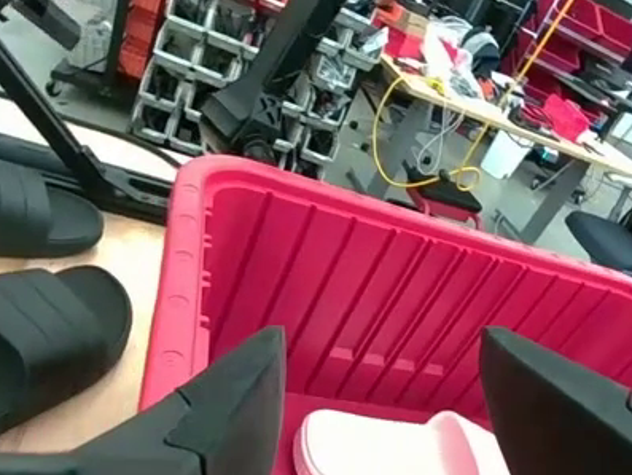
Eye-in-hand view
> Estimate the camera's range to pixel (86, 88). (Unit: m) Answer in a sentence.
From where the picture was taken, pixel (86, 88) is about 2.372 m away.
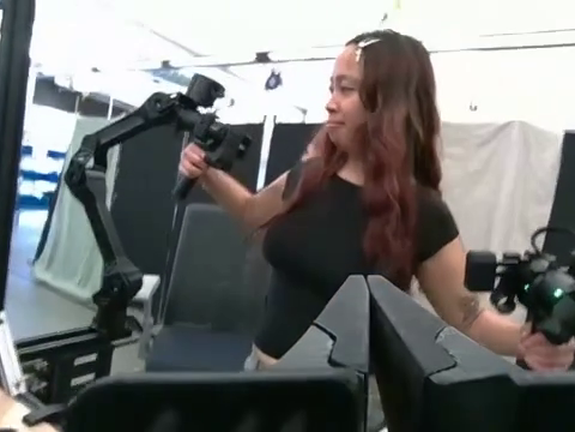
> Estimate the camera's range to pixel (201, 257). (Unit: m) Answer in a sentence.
From where the picture was taken, pixel (201, 257) is about 1.888 m away.
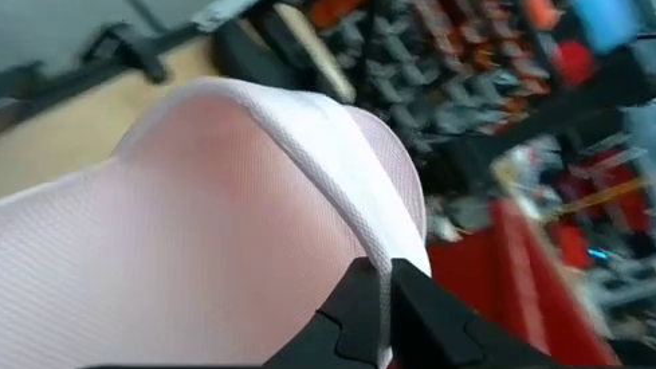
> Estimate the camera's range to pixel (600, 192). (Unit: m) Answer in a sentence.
From where the picture was taken, pixel (600, 192) is about 3.983 m away.
